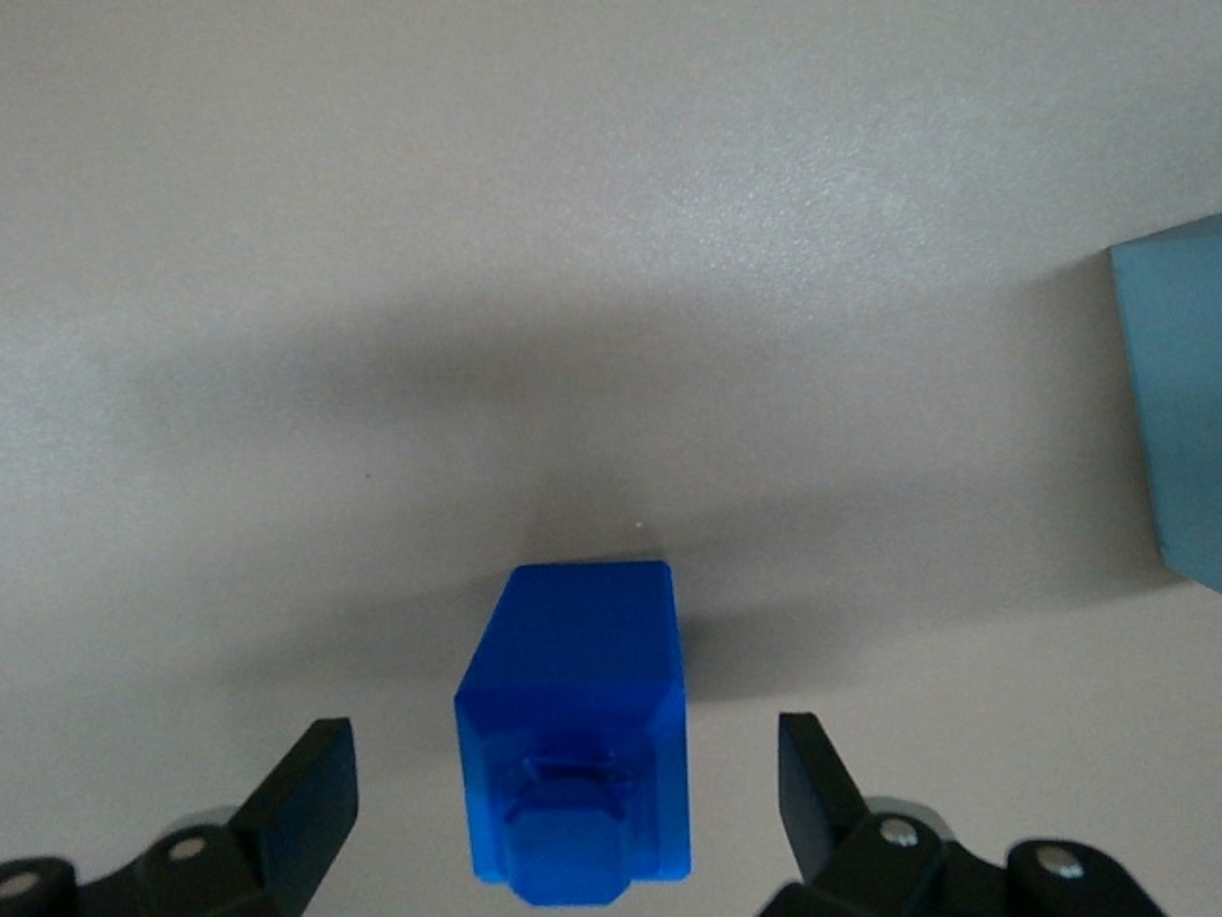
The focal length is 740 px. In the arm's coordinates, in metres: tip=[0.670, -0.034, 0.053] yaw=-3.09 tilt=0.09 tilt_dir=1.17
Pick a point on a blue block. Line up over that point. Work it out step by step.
Blue block: pixel (573, 736)
Going straight down, the gripper lands at: (573, 712)
Gap right in the image: about 0.001 m
Gap up in the image: about 0.004 m
Image right, in the arm's axes = (cos(yaw), sin(yaw)) = (cos(-3.09), sin(-3.09)) = (-0.999, -0.052)
Image up, in the arm's axes = (-sin(yaw), cos(yaw)) = (0.052, -0.999)
Move = gap right * image right + gap up * image up = 0.001 * (-0.999, -0.052) + 0.004 * (0.052, -0.999) = (-0.001, -0.004) m
Target = tip + move = (0.670, -0.034) + (-0.001, -0.004) = (0.669, -0.038) m
Length of the move = sqrt((-0.001)^2 + (-0.004)^2) = 0.004 m
Lined up before moving (within 0.02 m)? 0.004 < 0.02, so yes
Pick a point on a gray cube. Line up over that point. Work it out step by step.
Gray cube: pixel (1177, 402)
Going straight down, the gripper lands at: (573, 712)
Gap right in the image: about 0.143 m
Gap up in the image: about 0.060 m
Image right, in the arm's axes = (cos(yaw), sin(yaw)) = (cos(-3.09), sin(-3.09)) = (-0.999, -0.052)
Image up, in the arm's axes = (-sin(yaw), cos(yaw)) = (0.052, -0.999)
Move = gap right * image right + gap up * image up = 0.143 * (-0.999, -0.052) + 0.060 * (0.052, -0.999) = (-0.140, -0.067) m
Target = tip + move = (0.670, -0.034) + (-0.140, -0.067) = (0.530, -0.101) m
Length of the move = sqrt((-0.140)^2 + (-0.067)^2) = 0.155 m
Lined up before moving (within 0.02 m)? 0.155 >= 0.02, so no
